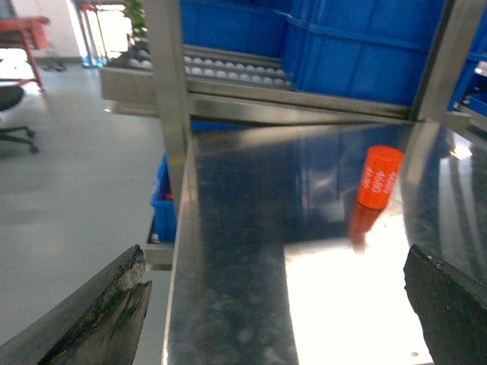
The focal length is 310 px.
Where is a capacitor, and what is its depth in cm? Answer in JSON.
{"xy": [378, 177], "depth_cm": 43.2}
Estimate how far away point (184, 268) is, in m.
0.36
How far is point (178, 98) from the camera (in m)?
0.67
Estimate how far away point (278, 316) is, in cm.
30.4
